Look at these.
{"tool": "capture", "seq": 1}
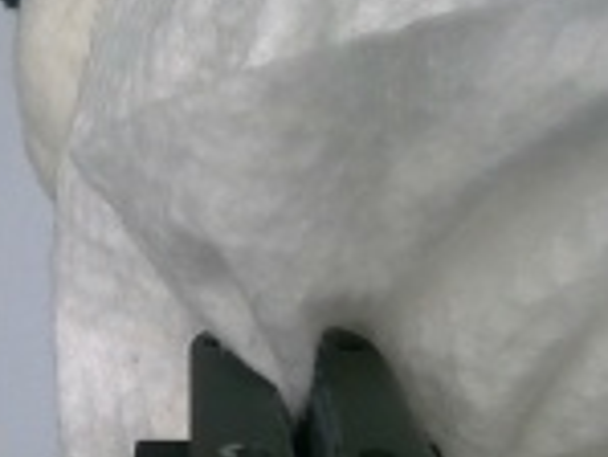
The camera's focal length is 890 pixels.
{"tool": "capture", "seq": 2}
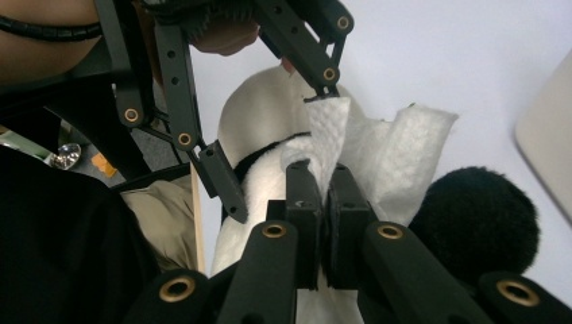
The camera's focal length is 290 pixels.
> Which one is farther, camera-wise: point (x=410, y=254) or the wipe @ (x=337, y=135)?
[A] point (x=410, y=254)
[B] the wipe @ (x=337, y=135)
B
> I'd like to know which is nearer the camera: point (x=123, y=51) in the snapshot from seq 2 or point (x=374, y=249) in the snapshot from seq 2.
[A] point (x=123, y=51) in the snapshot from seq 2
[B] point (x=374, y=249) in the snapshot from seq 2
B
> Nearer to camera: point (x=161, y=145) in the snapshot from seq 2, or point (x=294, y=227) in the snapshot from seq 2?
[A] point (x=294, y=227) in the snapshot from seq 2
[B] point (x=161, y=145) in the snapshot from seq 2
A
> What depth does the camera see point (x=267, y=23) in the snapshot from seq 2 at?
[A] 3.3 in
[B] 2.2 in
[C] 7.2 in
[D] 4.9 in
D
